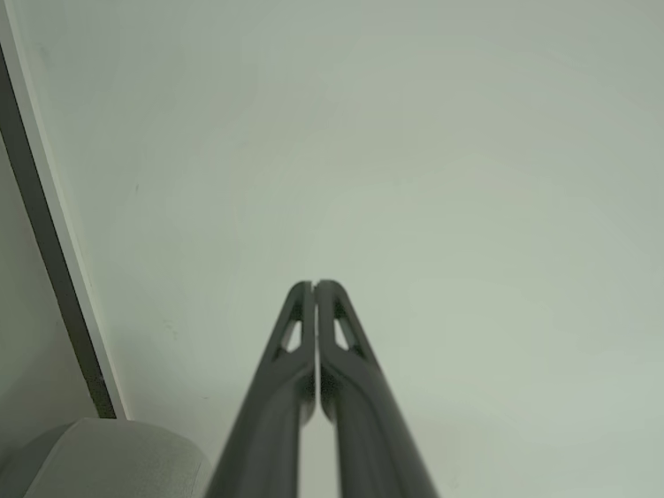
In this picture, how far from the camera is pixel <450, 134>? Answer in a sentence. From the viewpoint of this photo, pixel <450, 134> is 651 mm away.
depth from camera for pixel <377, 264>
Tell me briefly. Pixel <377, 264> sits 752 mm from the camera.
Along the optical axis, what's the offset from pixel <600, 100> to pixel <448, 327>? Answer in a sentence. The offset in depth of pixel <448, 327> relative to pixel <600, 100> is 187 mm.
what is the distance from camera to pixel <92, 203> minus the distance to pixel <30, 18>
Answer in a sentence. How much farther pixel <92, 203> is than pixel <30, 18> from the camera: 130 mm.
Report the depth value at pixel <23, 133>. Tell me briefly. From the lens, pixel <23, 133> is about 621 mm away.
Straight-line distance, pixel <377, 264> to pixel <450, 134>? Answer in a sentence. The actual distance between pixel <377, 264> and pixel <450, 134> is close to 241 mm.
